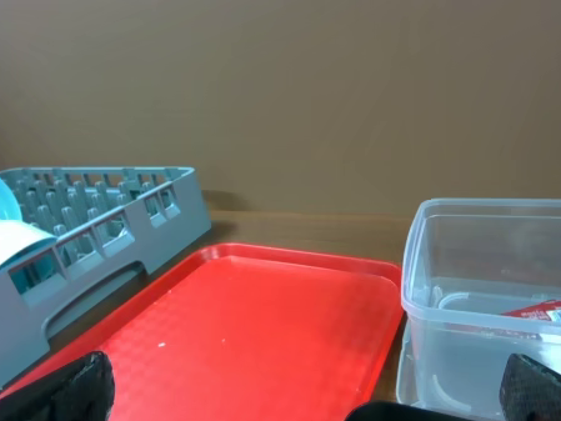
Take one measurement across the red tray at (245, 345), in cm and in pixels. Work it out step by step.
Physical span ~ 31.4 cm
Edge pixels: (68, 345), (389, 347)
Span in pixels = sqrt((389 - 68)**2 + (347 - 345)**2) = 321 px
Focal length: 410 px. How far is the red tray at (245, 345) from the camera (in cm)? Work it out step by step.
Depth = focal length * physical span / span in pixels = 410 * 31.4 / 321 = 40.1 cm
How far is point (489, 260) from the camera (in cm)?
39.9
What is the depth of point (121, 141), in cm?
74.7
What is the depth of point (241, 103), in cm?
62.9
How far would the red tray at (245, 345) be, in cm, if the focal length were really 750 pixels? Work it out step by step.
Depth = focal length * physical span / span in pixels = 750 * 31.4 / 321 = 73.4 cm
